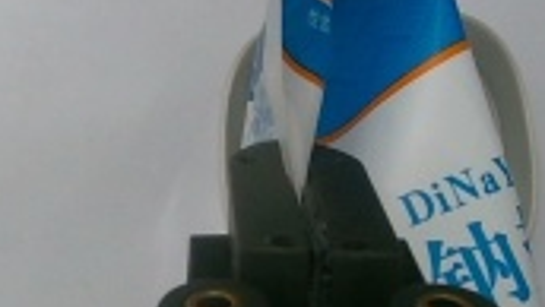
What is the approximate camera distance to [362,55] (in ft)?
0.47

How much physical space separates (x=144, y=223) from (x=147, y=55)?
0.239 feet

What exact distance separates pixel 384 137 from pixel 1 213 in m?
0.19

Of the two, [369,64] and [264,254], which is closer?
[264,254]

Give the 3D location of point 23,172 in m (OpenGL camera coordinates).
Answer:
(-0.102, -0.008, -0.279)

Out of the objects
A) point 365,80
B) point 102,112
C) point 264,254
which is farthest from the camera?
point 102,112

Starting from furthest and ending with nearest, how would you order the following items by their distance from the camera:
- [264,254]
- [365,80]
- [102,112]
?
[102,112]
[365,80]
[264,254]

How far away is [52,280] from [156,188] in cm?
5.5

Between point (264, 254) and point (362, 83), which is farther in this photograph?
point (362, 83)

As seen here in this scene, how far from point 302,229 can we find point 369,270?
0.01 metres

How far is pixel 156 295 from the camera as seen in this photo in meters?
0.26

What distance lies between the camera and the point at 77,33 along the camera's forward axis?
0.982ft

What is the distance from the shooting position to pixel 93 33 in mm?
299

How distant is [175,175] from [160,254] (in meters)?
0.03

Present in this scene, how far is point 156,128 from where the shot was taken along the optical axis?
283 mm

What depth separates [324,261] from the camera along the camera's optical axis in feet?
0.29

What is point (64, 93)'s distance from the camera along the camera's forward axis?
29.0 centimetres

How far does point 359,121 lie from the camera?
0.14 m

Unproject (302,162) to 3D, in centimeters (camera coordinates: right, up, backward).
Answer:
(0.5, -0.2, -11.6)

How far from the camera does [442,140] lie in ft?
0.43

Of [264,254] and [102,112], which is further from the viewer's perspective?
[102,112]

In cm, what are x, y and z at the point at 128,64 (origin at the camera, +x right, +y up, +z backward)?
(-6.1, 3.7, -29.3)
